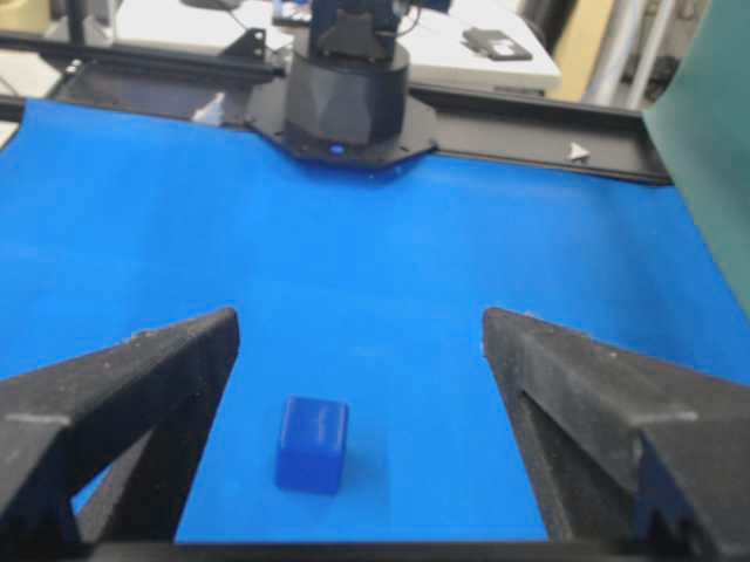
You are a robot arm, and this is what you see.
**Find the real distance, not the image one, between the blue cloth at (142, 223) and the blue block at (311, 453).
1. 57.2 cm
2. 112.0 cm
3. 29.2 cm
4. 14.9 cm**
3

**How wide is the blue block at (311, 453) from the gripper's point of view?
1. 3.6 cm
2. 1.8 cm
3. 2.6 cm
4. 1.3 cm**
1

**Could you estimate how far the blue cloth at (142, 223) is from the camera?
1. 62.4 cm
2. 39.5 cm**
1

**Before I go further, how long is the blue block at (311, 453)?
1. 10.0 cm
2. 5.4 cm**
2

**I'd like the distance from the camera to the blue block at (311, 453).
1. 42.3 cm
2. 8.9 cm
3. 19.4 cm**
1

